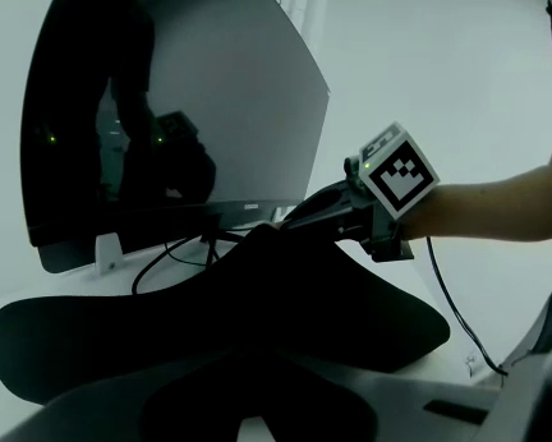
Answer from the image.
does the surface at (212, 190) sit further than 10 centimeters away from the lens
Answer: yes
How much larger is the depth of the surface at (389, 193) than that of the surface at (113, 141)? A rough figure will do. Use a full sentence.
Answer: Along the optical axis, the surface at (389, 193) is offset behind the surface at (113, 141) by 7 centimeters.
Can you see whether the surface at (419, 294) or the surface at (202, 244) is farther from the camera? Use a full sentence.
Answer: Seen from the camera, of the surface at (419, 294) and the surface at (202, 244) the further one is the surface at (419, 294).
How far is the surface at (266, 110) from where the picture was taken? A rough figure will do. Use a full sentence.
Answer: The range from the camera to the surface at (266, 110) is 30 centimeters.
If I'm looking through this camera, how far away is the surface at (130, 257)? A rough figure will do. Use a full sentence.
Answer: The distance between the lens and the surface at (130, 257) is 26 centimeters.
